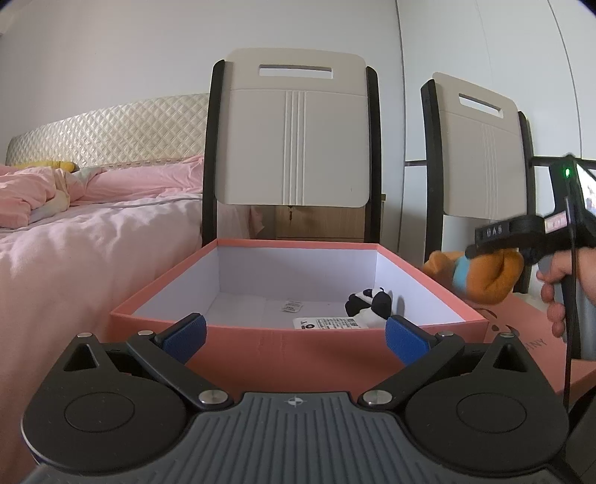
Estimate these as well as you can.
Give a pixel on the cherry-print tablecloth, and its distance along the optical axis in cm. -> Cherry-print tablecloth not visible.
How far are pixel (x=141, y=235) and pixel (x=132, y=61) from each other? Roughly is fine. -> 154 cm.
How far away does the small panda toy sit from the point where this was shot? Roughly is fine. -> 40 cm.
